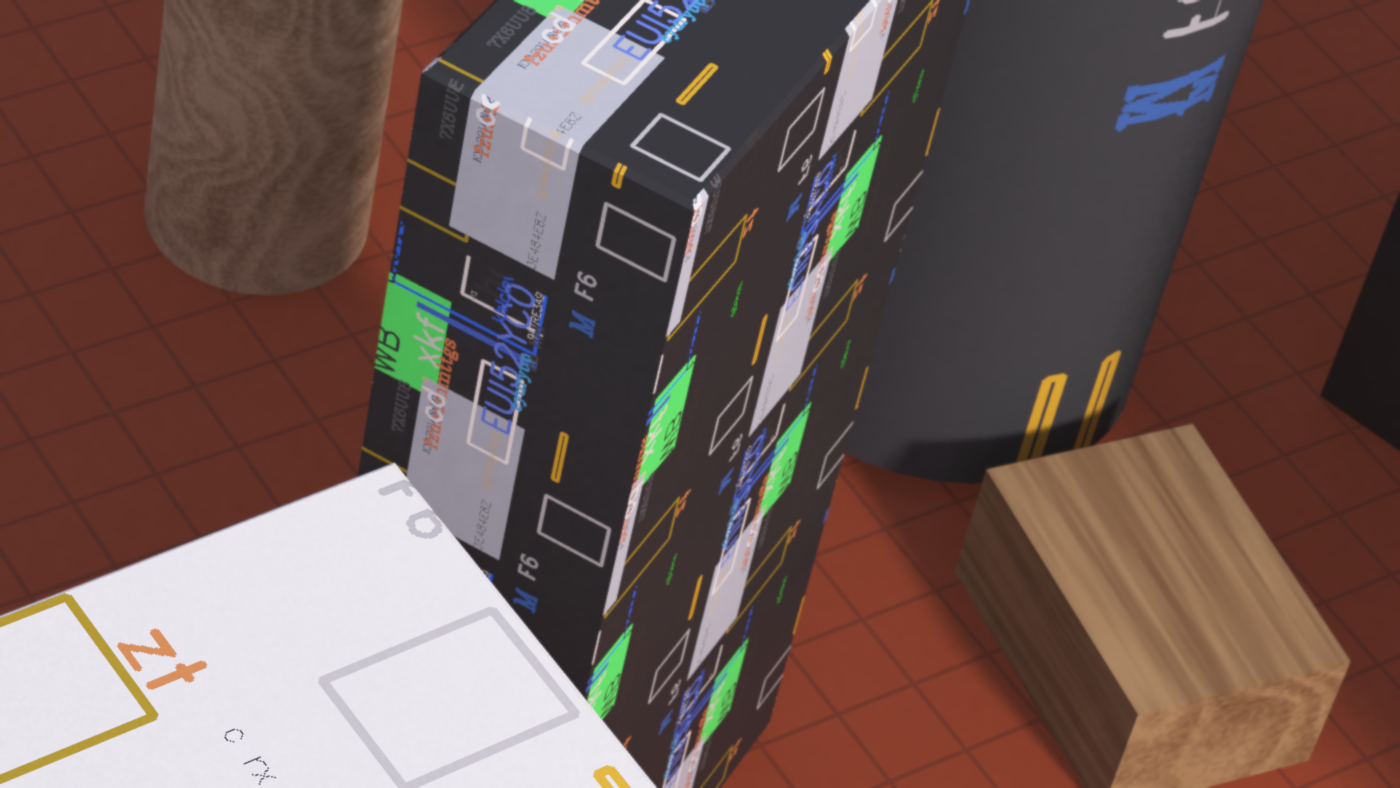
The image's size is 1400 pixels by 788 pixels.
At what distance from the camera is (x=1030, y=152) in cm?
65.9

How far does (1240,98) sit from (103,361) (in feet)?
0.760

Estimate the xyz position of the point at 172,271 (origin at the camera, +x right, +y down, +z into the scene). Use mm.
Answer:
(-91, -21, 726)

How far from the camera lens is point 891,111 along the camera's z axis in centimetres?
55.7

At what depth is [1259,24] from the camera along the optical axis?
82.2 centimetres

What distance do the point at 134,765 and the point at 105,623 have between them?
17 millimetres

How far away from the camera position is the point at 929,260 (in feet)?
2.226

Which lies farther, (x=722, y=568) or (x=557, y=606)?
(x=722, y=568)

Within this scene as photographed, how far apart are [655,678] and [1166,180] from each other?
0.140 meters

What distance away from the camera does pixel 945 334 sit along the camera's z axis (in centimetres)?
68.8

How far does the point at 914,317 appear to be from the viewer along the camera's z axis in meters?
0.688

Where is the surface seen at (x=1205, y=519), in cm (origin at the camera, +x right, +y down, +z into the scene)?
(8.3, 2.1, 68.9)

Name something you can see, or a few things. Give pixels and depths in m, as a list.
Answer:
- block (1149, 614): 0.672 m

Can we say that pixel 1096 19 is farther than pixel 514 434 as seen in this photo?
Yes

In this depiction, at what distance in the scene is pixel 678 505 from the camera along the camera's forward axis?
0.552 meters

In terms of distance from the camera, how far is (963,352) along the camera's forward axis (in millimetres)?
691

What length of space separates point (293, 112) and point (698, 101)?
202mm

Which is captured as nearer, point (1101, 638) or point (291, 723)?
point (291, 723)
